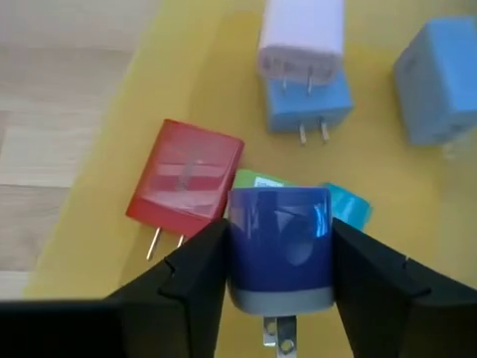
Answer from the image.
Query: The white adapter located at (302,35): nearer than 2 inches to the end effector's fingertips? Write 1 for yes and 0 for no.
Result: 0
Query: how much do we shift the wrist sideways to center the fingers on the blue plug adapter located at (279,242)
Measure in inches.
Result: 0.1 inches to the left
Query: Looking at the image, is the red plug adapter located at (186,184) situated on the gripper's left or right?
Result: left
Query: Along the approach direction, how far must the gripper still advance to reach the red plug adapter located at (186,184) (inches)?
Result: 2.0 inches
